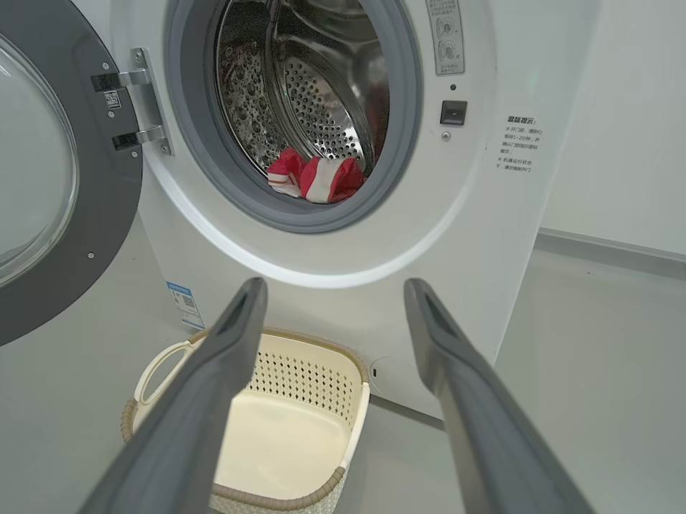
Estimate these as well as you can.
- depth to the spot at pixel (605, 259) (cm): 92.3
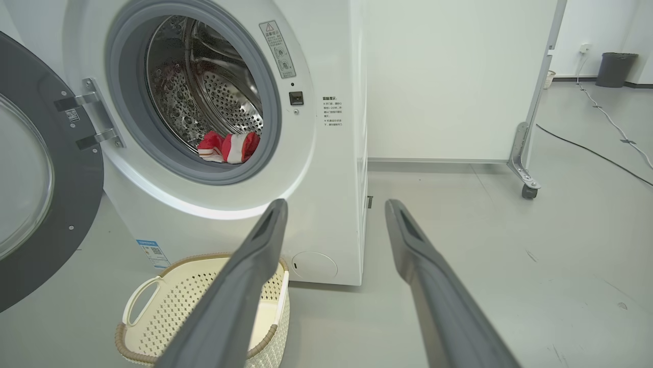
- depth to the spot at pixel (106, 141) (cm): 48.2
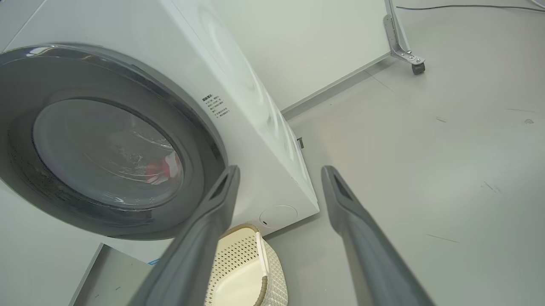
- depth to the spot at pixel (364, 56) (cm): 93.1
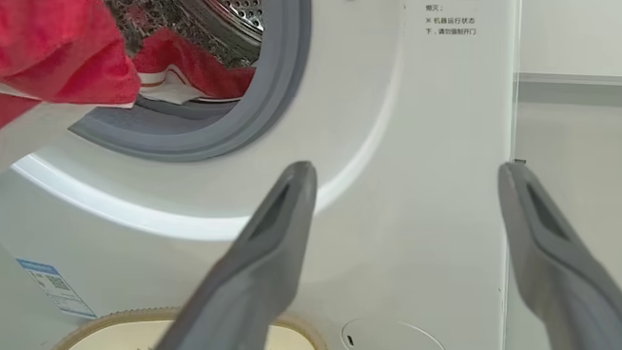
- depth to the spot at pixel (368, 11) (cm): 26.7
